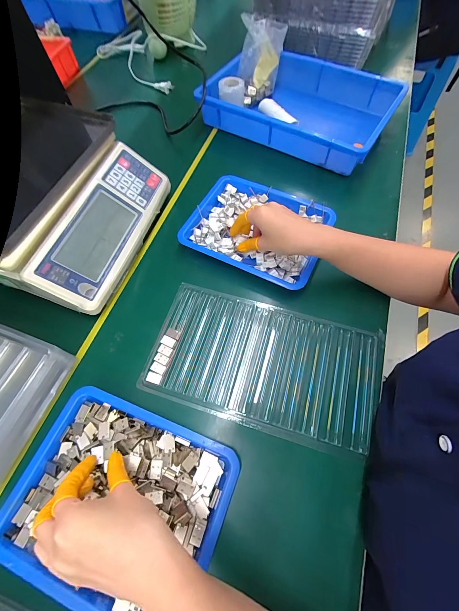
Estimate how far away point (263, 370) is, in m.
0.346
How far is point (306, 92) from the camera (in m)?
0.532
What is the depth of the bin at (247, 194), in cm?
43.9
